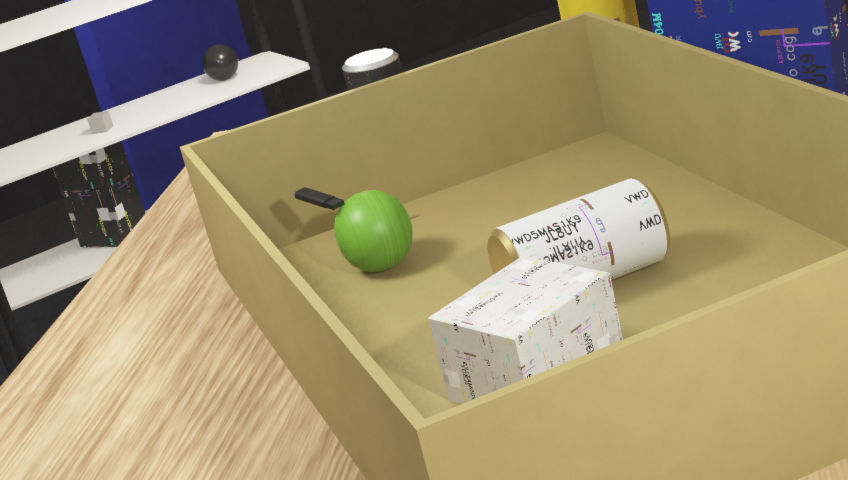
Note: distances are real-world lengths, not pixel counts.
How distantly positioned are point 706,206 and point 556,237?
187 mm

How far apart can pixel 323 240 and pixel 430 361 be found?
29.1 centimetres

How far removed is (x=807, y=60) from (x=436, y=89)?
0.33 meters

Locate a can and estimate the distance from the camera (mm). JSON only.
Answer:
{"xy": [590, 232], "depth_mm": 1031}

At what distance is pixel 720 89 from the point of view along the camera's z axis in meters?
1.13

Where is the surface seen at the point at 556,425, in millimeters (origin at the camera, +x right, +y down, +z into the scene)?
(68, 95, 728)

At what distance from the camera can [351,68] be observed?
129.4 centimetres

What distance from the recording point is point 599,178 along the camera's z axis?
126.3cm

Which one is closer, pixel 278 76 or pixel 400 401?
pixel 400 401

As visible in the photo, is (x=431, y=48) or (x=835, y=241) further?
(x=431, y=48)

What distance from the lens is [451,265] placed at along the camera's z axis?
1165 mm

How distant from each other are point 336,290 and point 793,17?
0.47 meters

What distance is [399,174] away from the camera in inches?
51.46

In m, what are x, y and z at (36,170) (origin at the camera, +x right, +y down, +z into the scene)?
(-0.579, -0.104, 2.134)

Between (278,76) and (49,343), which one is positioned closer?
(49,343)

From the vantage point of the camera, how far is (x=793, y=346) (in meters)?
0.77

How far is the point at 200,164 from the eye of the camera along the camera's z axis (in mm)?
1176

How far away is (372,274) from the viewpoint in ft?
3.89
